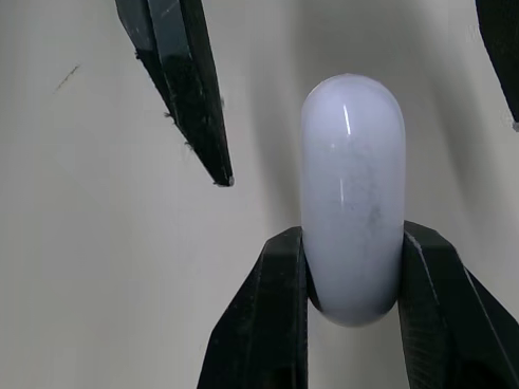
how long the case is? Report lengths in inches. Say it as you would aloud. Two inches.
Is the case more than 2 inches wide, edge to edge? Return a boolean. False
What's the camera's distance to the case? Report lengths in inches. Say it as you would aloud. Three inches.
